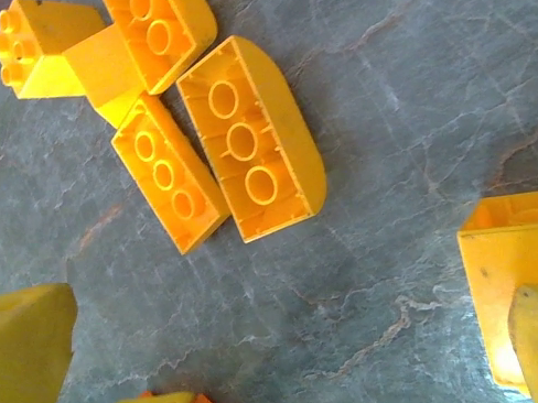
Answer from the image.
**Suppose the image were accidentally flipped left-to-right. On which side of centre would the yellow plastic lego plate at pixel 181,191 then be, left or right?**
right

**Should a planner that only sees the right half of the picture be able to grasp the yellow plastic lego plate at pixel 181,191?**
no

